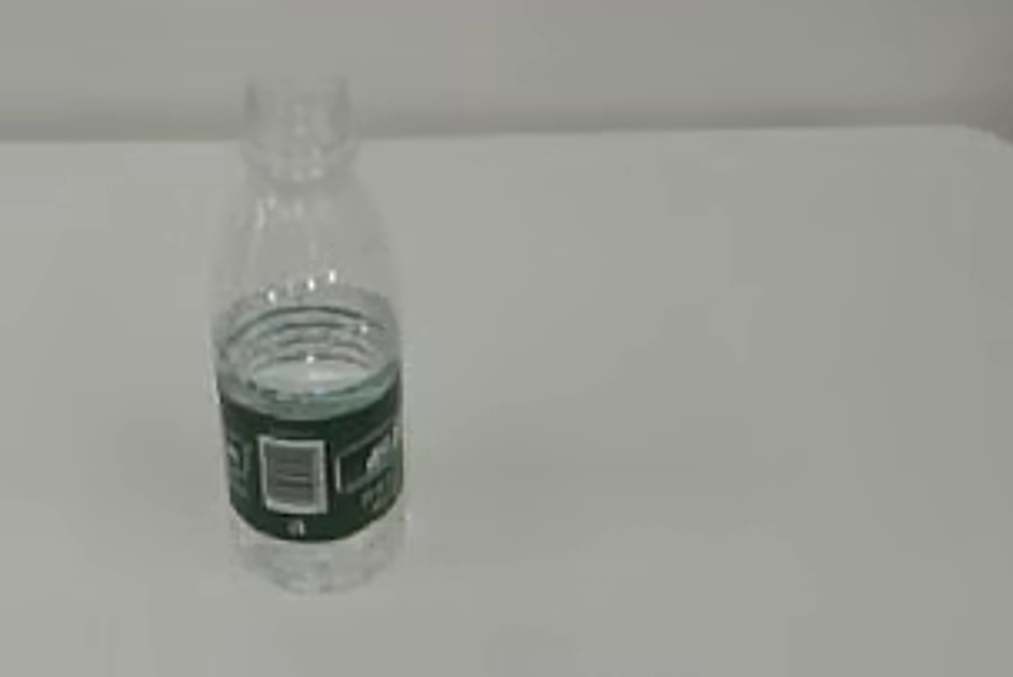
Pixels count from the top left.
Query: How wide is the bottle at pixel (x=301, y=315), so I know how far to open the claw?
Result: 2.2 in
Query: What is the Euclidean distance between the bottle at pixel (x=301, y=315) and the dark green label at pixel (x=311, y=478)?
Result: 2.3 in
